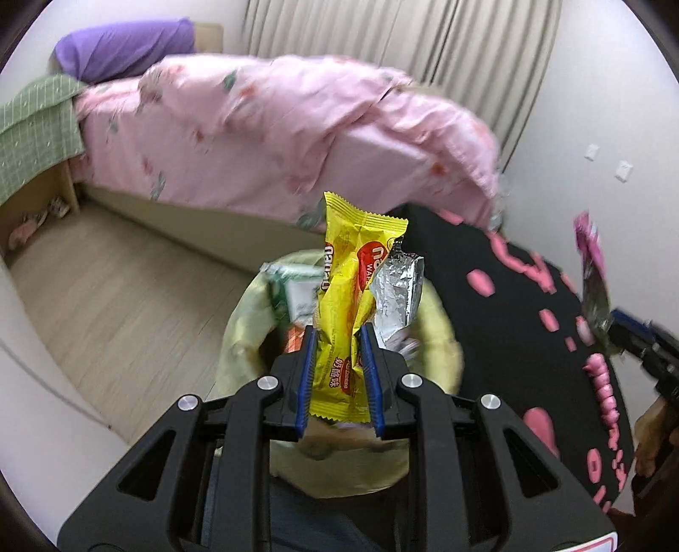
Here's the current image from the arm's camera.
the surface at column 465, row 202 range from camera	51 centimeters
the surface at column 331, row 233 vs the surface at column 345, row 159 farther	the surface at column 345, row 159
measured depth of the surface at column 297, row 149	48 centimeters
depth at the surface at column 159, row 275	79 centimeters
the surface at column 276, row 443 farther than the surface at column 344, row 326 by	3 centimeters
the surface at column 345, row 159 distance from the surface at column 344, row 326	48 centimeters
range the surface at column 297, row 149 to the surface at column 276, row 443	49 centimeters
